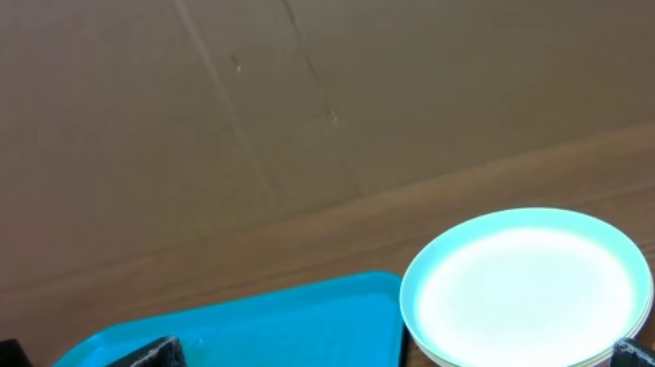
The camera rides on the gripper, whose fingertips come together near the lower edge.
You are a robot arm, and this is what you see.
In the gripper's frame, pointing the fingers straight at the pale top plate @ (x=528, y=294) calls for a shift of 10.3 cm to the right and 14.0 cm down.
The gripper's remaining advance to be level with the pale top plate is 21.2 cm.
